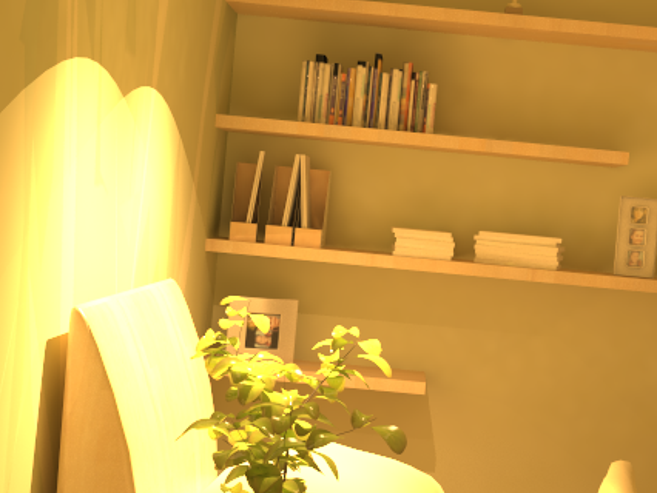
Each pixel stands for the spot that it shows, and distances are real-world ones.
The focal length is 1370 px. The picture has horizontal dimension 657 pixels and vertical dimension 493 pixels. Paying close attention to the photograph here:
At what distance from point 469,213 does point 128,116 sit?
183 centimetres

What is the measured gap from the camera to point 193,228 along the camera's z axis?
4175 mm

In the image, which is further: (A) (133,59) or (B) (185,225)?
(B) (185,225)

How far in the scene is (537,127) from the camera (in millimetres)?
4666

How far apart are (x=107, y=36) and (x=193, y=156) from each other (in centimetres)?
122

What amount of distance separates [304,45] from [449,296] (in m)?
0.99

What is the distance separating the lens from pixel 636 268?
14.7 ft

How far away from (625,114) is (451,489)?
1.42 m

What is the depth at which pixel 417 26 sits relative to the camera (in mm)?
4589

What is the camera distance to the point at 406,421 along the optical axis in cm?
472

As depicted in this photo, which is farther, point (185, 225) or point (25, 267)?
point (185, 225)

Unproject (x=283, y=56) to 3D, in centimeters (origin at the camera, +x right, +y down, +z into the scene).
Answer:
(-15, -65, 472)

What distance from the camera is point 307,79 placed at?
4479 mm

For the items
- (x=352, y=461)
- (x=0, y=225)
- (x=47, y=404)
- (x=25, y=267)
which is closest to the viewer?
(x=0, y=225)

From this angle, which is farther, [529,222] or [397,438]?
[529,222]

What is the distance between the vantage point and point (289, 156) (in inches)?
186

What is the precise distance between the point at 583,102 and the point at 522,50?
0.90 ft

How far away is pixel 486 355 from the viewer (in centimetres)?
470

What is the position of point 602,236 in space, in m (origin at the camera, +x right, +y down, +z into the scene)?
(0.94, -0.03, 4.66)

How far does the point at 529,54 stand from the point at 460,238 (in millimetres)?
666

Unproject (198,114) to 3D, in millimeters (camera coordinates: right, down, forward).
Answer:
(-382, -387, 4077)

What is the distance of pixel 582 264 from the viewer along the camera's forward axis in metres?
4.67

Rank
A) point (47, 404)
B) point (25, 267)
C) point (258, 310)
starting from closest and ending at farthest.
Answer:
point (25, 267)
point (47, 404)
point (258, 310)
